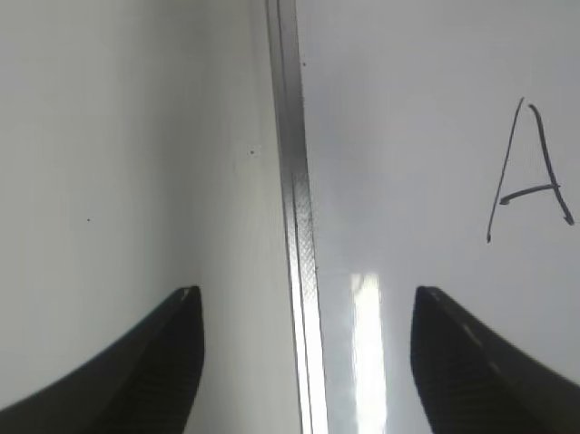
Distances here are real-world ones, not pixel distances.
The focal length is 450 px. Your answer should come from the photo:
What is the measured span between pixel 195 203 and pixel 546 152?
227mm

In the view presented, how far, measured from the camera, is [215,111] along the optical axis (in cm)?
29.0

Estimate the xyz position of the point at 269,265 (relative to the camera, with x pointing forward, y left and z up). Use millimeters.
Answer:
(297, 14, -33)

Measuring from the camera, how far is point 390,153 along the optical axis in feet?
0.94

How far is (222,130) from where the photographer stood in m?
0.29

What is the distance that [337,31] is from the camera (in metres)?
0.28

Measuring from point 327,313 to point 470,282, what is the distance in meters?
0.10

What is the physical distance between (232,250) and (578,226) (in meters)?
0.22

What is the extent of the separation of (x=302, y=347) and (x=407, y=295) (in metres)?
0.08

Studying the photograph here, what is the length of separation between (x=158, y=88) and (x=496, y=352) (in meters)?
0.26

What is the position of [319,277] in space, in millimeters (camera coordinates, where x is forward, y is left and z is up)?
(293, -20, -40)

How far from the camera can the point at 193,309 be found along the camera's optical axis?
0.11 m

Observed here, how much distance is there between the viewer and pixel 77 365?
305 mm

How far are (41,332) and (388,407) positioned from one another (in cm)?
23.5

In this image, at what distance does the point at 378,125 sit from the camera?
284 millimetres

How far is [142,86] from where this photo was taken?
11.42 inches

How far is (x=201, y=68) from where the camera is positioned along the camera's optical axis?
0.29 metres

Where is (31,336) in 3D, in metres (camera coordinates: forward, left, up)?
(0.304, 0.173, -0.080)
